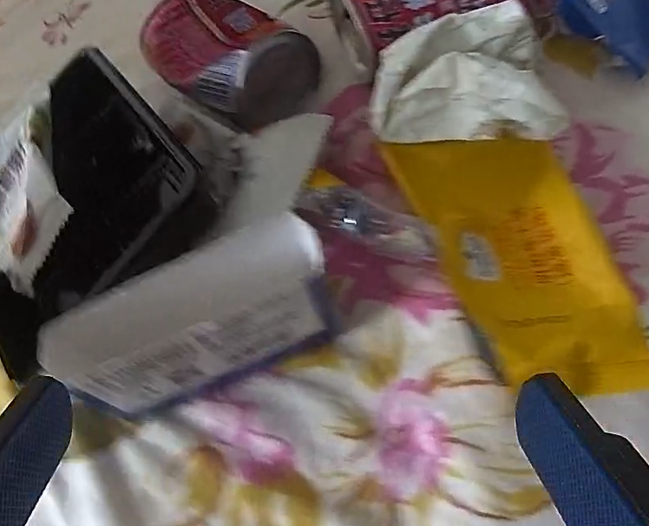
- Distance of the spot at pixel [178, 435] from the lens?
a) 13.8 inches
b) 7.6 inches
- b) 7.6 inches
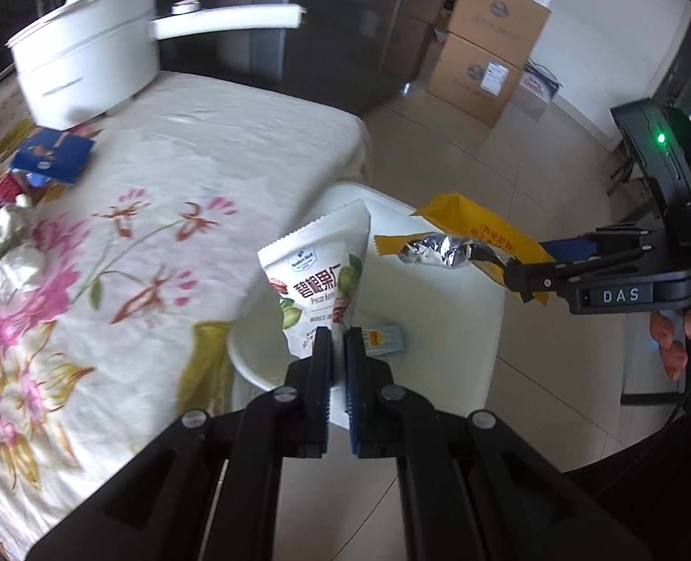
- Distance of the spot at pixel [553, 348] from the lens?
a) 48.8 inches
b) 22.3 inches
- b) 22.3 inches
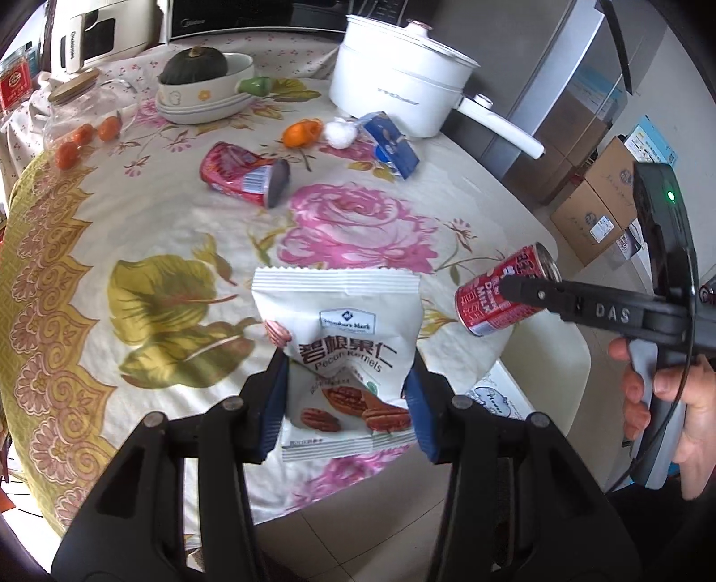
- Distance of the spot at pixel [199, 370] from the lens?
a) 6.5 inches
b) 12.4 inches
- a) 6.5 inches
